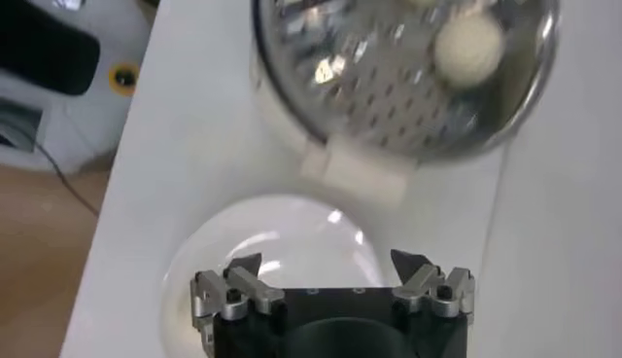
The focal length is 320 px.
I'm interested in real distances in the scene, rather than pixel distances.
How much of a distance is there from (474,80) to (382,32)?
11.3 centimetres

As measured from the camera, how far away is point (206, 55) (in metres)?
0.431

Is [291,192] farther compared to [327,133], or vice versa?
[291,192]

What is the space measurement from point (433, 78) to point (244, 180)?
271 millimetres

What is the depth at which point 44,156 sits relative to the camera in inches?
32.50

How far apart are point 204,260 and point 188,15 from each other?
327 mm

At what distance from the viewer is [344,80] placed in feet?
1.076

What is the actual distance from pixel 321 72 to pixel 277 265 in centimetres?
26.6

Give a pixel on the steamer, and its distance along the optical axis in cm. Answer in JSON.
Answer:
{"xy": [389, 89], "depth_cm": 34.3}

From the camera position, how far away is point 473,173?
542 mm

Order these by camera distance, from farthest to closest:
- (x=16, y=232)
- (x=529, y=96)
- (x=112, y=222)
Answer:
(x=16, y=232)
(x=112, y=222)
(x=529, y=96)

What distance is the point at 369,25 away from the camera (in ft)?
1.101

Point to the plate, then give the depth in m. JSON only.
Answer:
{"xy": [282, 238], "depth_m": 0.449}

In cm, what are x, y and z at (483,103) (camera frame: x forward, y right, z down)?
(35.6, 19.0, -9.1)

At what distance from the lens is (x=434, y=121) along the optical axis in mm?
358

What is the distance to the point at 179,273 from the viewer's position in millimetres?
410

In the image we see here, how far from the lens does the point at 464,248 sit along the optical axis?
538 mm

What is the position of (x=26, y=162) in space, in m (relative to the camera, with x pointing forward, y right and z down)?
(0.838, -0.759, -0.058)

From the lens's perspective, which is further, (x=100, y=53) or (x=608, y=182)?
(x=100, y=53)
